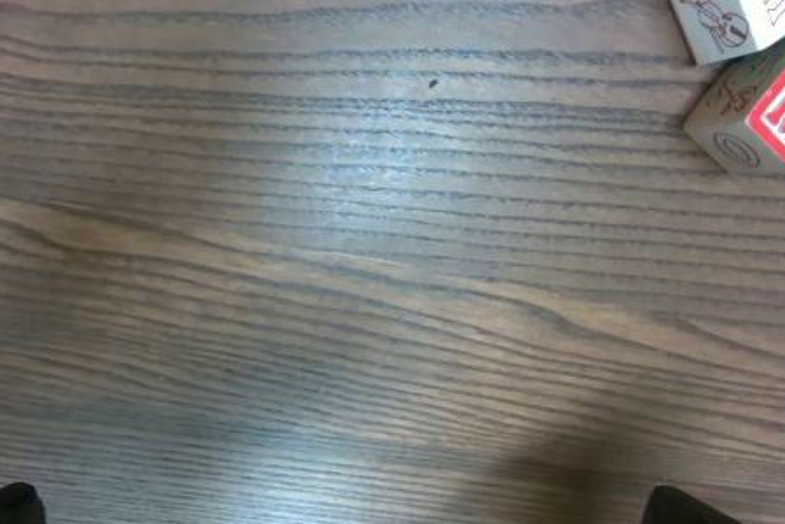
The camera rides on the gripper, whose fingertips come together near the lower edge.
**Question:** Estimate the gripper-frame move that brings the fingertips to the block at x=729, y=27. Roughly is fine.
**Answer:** 5 in right, 3 in up, 6 in forward

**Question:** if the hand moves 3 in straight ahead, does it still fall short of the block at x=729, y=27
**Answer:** yes

